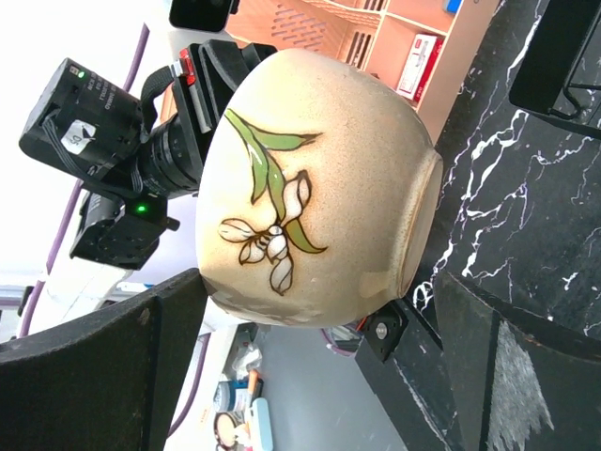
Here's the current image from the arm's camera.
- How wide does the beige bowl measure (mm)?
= 80
